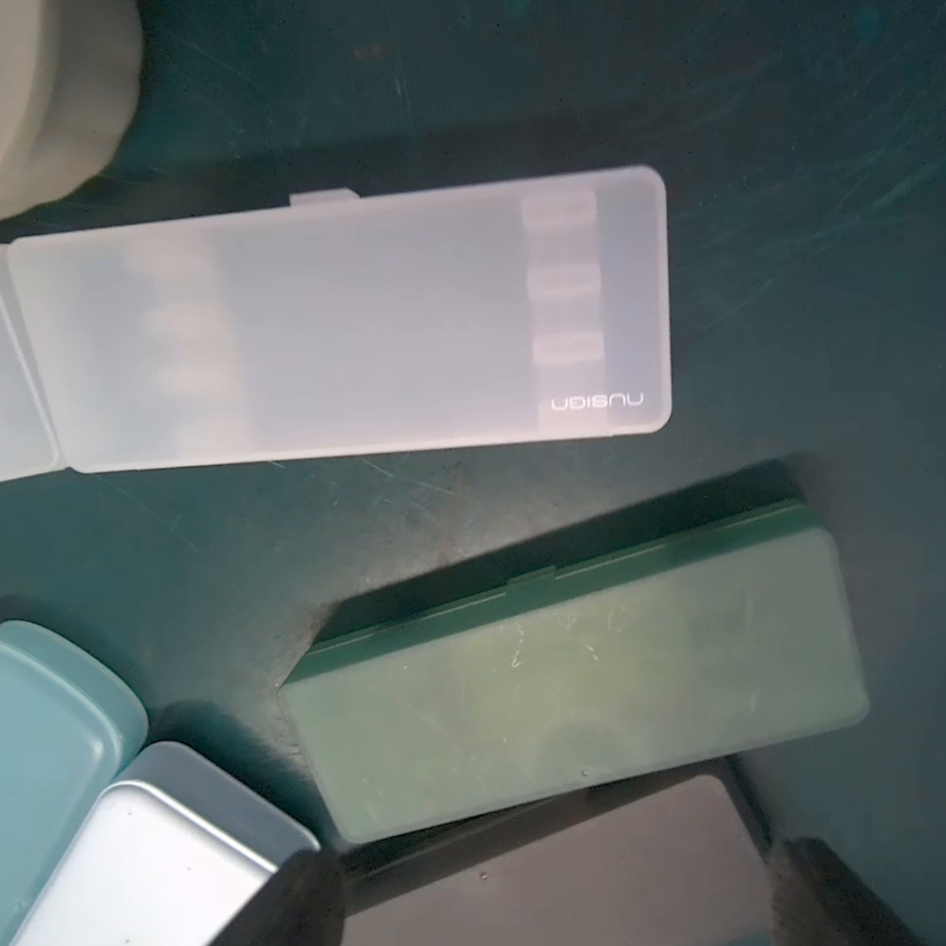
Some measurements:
I need to move sideways to line up with the green case near x=678, y=651, and the move is 4 cm to the right.
Counting only the direction the gripper points, the green case near x=678, y=651 is ahead of the jaw tips by 11 cm.
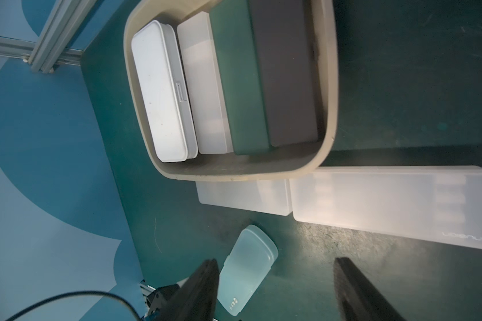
I need to move sideways to line up with the white case near x=155, y=50, and the move is 18 cm to the left.
Counting only the direction the gripper points, the white case near x=155, y=50 is ahead of the jaw tips by 27 cm.
